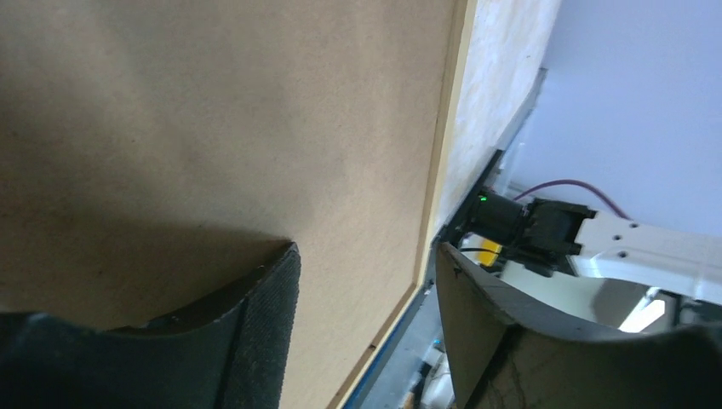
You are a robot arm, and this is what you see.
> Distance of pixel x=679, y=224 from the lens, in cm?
68.6 cm.
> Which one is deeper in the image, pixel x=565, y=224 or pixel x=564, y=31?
Pixel x=564, y=31.
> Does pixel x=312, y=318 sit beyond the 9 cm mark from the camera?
Yes.
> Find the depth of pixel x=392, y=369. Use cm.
51.0 cm.
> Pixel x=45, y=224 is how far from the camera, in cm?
7.0 cm.
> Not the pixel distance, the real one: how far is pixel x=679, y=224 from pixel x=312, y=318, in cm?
78.8 cm.
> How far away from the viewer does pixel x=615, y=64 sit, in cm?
57.1 cm.
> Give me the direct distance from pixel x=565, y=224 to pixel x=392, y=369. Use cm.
29.6 cm.
